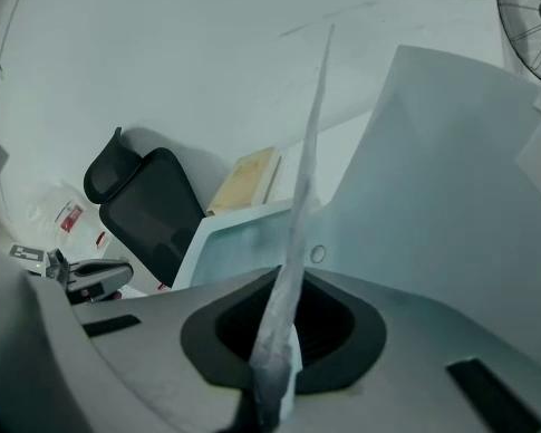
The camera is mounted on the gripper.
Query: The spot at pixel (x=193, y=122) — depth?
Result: roughly 49.1 centimeters
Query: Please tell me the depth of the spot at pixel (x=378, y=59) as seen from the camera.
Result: roughly 31.3 centimeters
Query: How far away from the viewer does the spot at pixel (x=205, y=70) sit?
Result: roughly 37.3 centimeters
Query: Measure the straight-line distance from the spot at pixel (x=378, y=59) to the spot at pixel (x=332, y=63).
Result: roughly 15.8 centimeters
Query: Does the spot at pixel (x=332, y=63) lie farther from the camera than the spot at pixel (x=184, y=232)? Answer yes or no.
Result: no
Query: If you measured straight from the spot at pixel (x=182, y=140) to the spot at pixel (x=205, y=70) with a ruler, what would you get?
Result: roughly 25.3 centimeters
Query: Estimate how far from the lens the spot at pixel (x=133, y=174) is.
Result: roughly 51.3 centimeters
